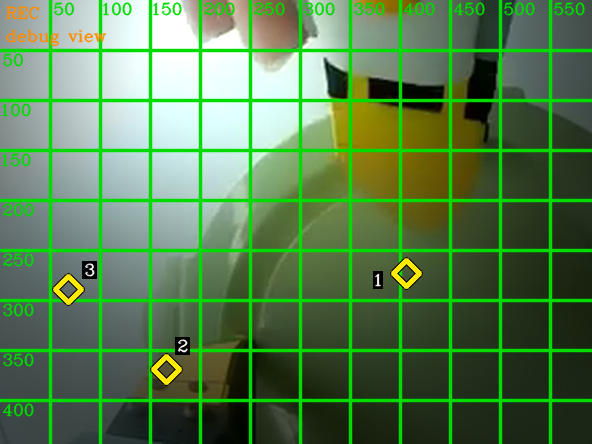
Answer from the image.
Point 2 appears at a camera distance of 0.105 m.
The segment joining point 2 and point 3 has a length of 0.188 m.
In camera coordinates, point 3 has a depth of 0.253 m.
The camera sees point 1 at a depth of 0.124 m.
